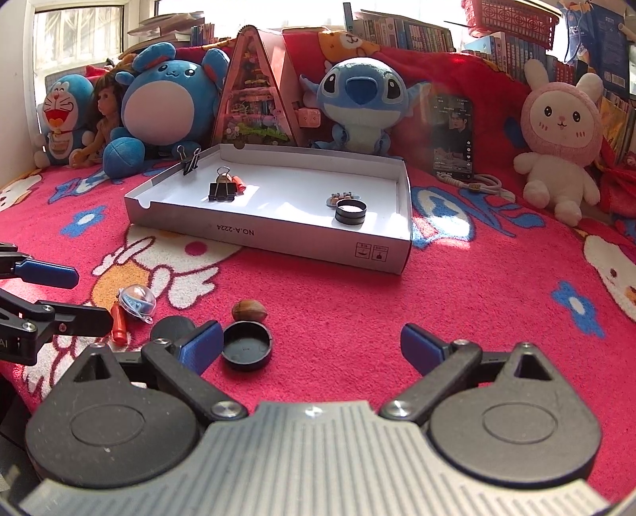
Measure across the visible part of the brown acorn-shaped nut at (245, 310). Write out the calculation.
Real size ≈ 2.3 cm
Endpoints: (232, 309), (267, 312)
Size in the image = √((267 − 232)² + (312 − 309)²) = 35 px
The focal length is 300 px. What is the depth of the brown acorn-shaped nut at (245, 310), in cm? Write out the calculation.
Depth = focal length × real size ÷ size in the image = 300 × 2.3 ÷ 35 = 19.7 cm
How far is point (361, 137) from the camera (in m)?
0.437
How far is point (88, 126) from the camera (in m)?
0.515
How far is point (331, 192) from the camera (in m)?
0.368
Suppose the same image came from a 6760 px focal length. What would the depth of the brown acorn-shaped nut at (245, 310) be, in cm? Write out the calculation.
Depth = focal length × real size ÷ size in the image = 6760 × 2.3 ÷ 35 = 444.2 cm
